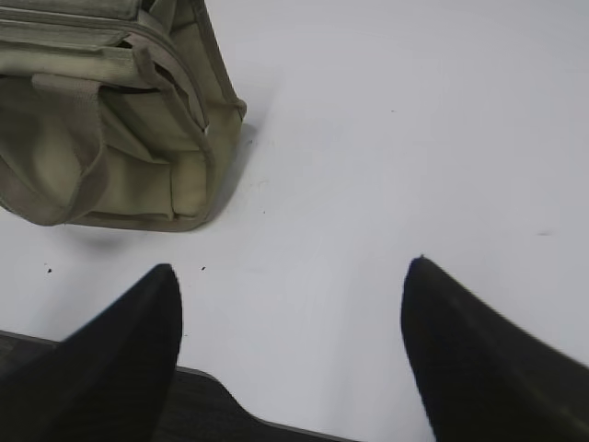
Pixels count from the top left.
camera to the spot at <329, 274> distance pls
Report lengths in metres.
approx. 0.39 m
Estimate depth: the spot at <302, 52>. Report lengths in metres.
approx. 0.58 m
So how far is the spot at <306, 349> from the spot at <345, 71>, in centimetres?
approx. 34 cm
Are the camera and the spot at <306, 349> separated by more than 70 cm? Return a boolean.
false
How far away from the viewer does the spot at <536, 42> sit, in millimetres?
approx. 538 mm
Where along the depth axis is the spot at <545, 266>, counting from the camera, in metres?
approx. 0.37 m
